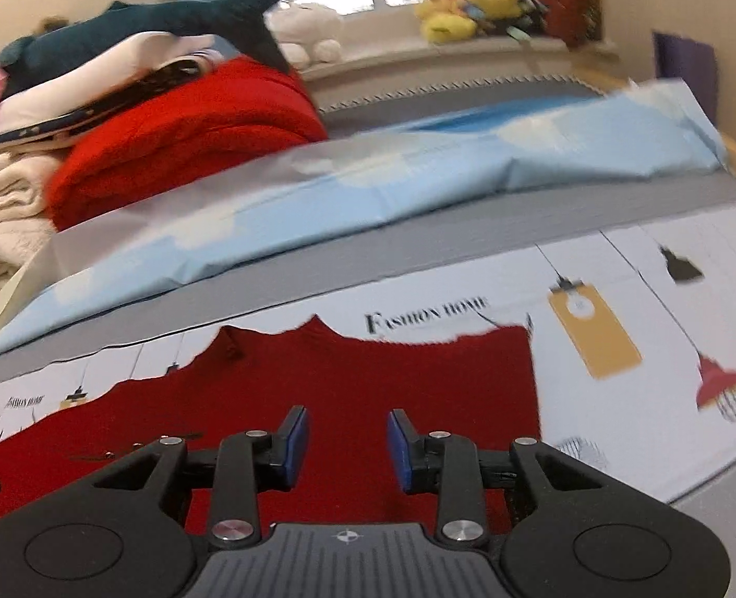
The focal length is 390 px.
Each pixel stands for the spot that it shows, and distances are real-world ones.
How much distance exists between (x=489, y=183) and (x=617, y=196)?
0.200 metres

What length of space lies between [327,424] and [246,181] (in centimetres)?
49.5

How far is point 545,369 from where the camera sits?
1.031ft

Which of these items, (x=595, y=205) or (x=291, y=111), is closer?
(x=595, y=205)

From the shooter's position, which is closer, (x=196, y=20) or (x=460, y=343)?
(x=460, y=343)

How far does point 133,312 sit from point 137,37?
552 millimetres

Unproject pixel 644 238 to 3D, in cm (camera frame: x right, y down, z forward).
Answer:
(35.6, -8.4, 40.7)

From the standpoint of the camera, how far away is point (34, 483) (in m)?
0.309

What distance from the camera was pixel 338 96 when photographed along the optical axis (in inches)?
40.96

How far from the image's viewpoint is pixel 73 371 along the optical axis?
453 mm

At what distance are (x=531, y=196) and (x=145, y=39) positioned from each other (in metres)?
0.760

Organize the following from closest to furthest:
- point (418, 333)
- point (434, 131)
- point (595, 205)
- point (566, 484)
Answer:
point (566, 484), point (418, 333), point (595, 205), point (434, 131)

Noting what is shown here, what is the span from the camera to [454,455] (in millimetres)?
84

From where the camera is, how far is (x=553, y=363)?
0.317 meters

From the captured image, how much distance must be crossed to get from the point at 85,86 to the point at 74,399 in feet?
2.040

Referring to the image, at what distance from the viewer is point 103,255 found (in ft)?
2.100

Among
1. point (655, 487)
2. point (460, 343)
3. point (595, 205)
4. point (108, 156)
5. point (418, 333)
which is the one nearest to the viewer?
point (655, 487)

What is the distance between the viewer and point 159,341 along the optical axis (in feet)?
1.509

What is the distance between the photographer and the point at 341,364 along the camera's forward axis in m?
0.346

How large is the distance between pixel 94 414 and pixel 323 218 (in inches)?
16.12

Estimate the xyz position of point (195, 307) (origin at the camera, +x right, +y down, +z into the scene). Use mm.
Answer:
(-235, 10, 497)

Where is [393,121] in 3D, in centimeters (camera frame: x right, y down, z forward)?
(6.3, -42.6, 86.9)

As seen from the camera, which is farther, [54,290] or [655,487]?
[54,290]
